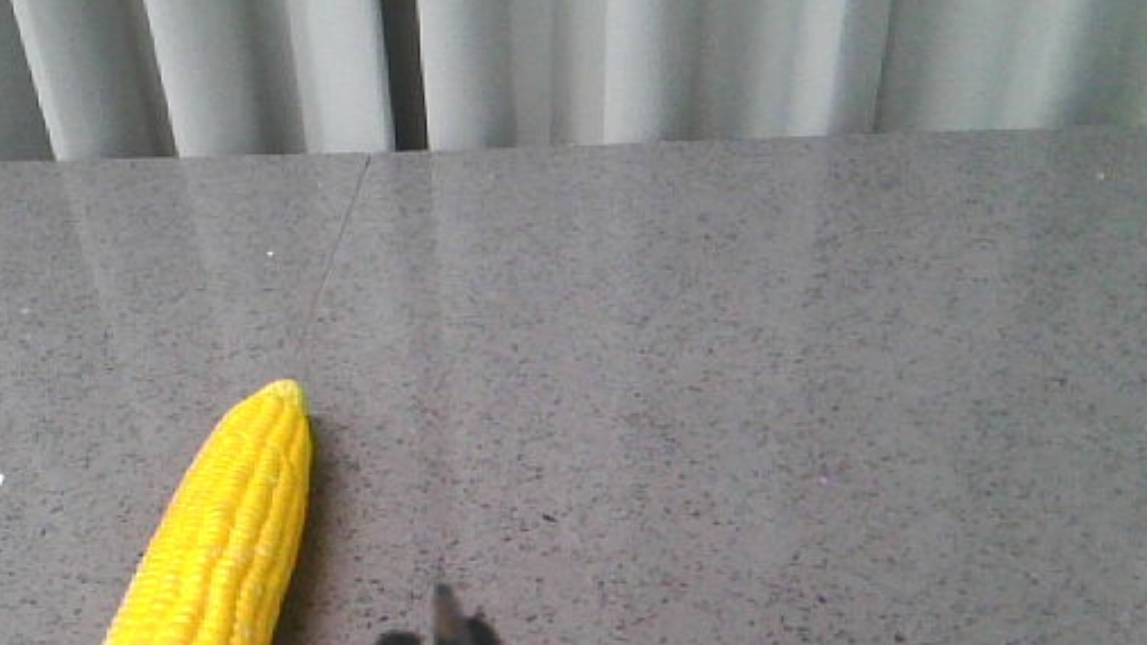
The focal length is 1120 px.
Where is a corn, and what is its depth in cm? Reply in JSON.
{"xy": [214, 575], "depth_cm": 34.5}
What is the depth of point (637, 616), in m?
0.381
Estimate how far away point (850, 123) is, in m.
0.704
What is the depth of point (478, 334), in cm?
54.0
